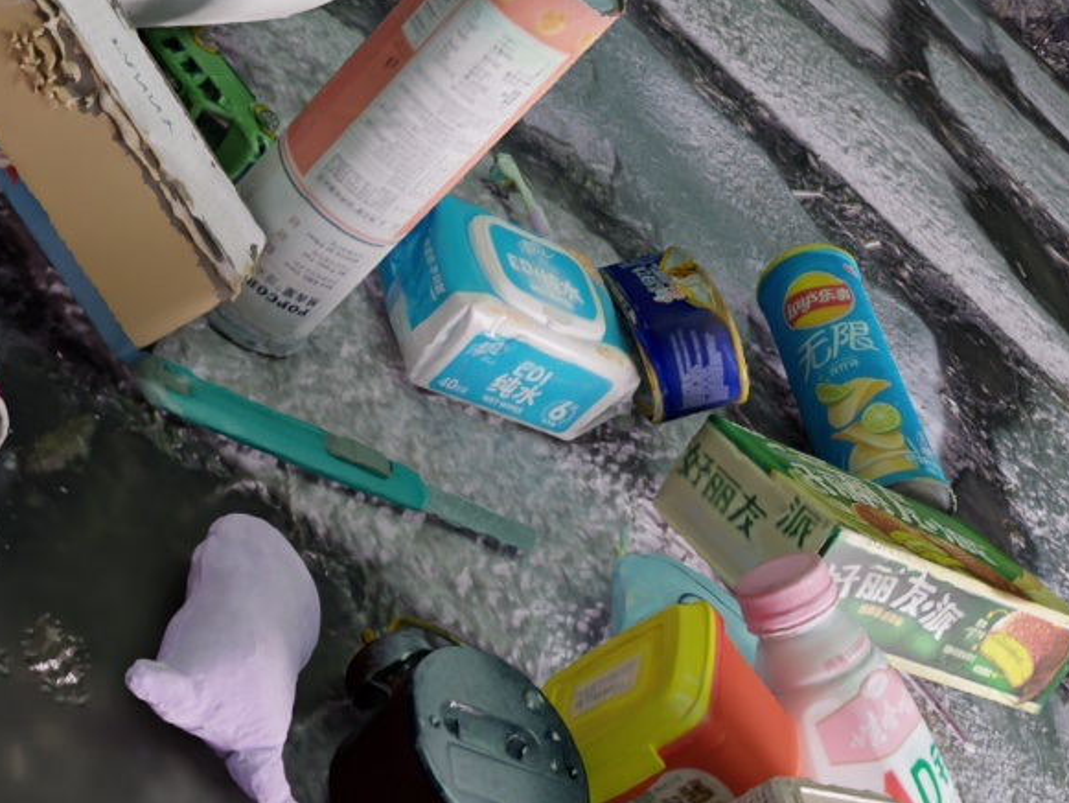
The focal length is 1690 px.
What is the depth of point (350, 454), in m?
0.70
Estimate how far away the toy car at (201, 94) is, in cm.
78.1
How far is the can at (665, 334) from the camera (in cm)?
89.2
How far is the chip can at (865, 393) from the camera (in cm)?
106.8
